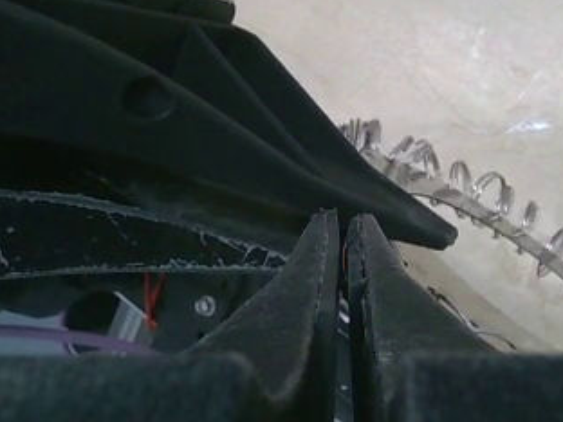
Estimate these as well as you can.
<question>camera to pixel (298,53) distance pls
In mm, please. No need to be exact.</question>
<answer>456 mm.</answer>
<question>camera to pixel (558,386) distance pls
In mm, please. No need to be exact.</question>
<answer>33 mm.</answer>
<question>camera to pixel (426,73) distance pls
In mm, please. No need to be exact.</question>
<answer>406 mm.</answer>
<question>camera to pixel (477,94) distance pls
In mm, please. No need to be exact.</question>
<answer>389 mm.</answer>
<question>camera to pixel (174,157) distance pls
In mm, please. No need to be exact.</question>
<answer>137 mm.</answer>
<question>camera to pixel (444,240) distance pls
In mm, please. No need to be exact.</question>
<answer>163 mm.</answer>
<question>does pixel (509,258) sit further than 900 mm away from the lens
Write 1 for yes and 0 for no.</question>
<answer>0</answer>
<question>How far is pixel (558,386) away from pixel (477,94)? In mm, please. No need to be exact.</question>
<answer>377 mm.</answer>
